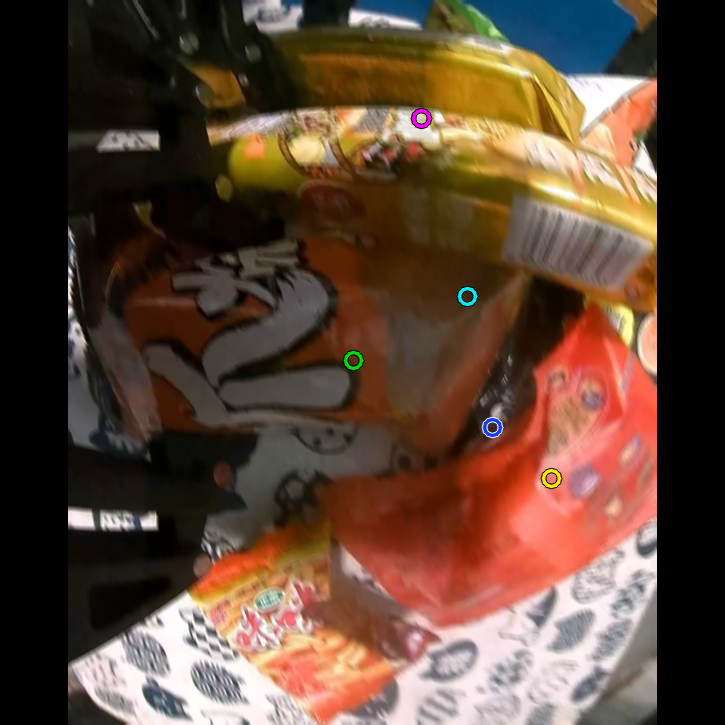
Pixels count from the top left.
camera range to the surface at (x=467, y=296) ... 3 inches
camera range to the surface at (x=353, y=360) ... 3 inches
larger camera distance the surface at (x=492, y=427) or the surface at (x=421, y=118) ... the surface at (x=492, y=427)
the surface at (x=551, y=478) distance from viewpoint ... 3 inches
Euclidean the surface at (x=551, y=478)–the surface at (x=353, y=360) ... 3 inches
